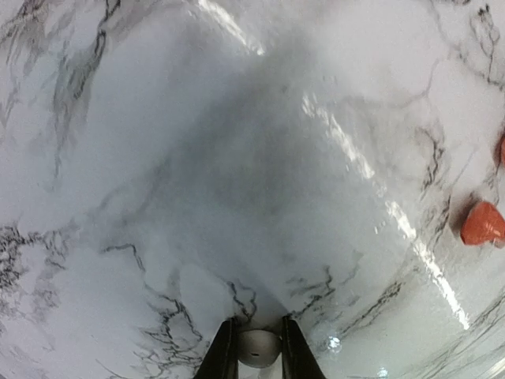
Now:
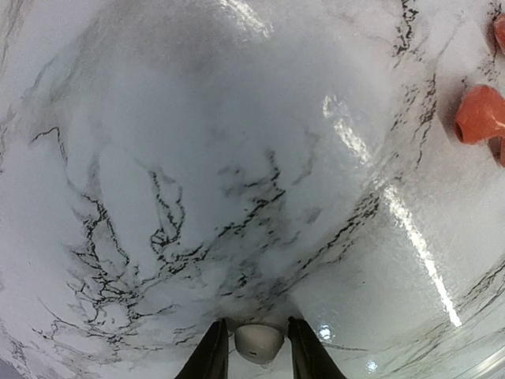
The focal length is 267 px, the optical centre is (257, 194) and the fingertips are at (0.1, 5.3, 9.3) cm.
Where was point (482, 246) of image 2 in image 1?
[478, 297]
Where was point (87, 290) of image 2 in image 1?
[154, 357]
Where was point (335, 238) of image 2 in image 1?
[368, 312]
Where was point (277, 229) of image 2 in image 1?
[326, 312]
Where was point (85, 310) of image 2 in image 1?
[149, 370]
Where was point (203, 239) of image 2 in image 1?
[269, 322]
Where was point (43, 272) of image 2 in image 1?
[106, 343]
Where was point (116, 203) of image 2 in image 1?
[194, 302]
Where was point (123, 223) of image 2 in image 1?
[200, 315]
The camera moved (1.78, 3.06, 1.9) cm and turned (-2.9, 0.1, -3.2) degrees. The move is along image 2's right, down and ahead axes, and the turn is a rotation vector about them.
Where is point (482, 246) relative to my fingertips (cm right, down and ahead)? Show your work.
In image 1: (478, 297)
Lens distortion: too large to triangulate
Depth by eye ≈ 7.3 cm
Right of the camera ≈ 8.4 cm
Down from the camera ≈ 1.9 cm
Offset = (right, down, depth) - fingertips = (8.4, 1.9, 7.3) - (0.1, 5.3, 9.3) = (8.3, -3.4, -2.0) cm
Between the fingers? no
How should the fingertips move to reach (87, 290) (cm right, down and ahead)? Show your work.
In image 1: (154, 357)
Lens distortion: too large to triangulate
Depth by eye ≈ 9.3 cm
Right of the camera ≈ -7.3 cm
Down from the camera ≈ 4.1 cm
Offset = (right, down, depth) - fingertips = (-7.3, 4.1, 9.3) - (0.1, 5.3, 9.3) = (-7.4, -1.2, 0.0) cm
Between the fingers? no
